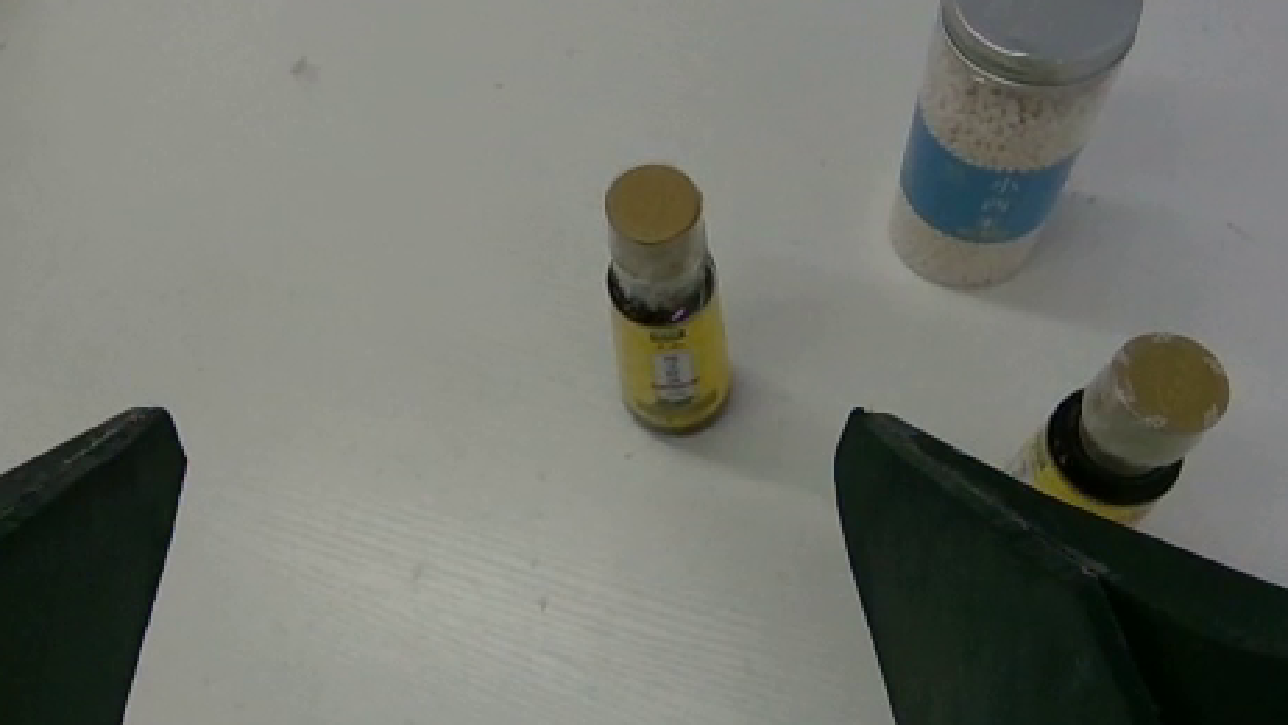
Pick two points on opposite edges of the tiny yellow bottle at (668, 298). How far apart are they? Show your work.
True span ≈ 3.4 cm
Opposite edges: (611, 306), (716, 292)
Span in pixels = sqrt((716 - 611)^2 + (306 - 292)^2) = 106 px
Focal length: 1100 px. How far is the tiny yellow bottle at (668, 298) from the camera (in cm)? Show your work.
Distance from the camera = focal length * true span / span in pixels = 1100 * 3.4 / 106 = 35.3 cm
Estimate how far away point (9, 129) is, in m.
0.597
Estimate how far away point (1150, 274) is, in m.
0.442
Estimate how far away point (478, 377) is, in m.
0.476
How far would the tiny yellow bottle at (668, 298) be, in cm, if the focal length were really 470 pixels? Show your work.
Distance from the camera = focal length * true span / span in pixels = 470 * 3.4 / 106 = 15.1 cm
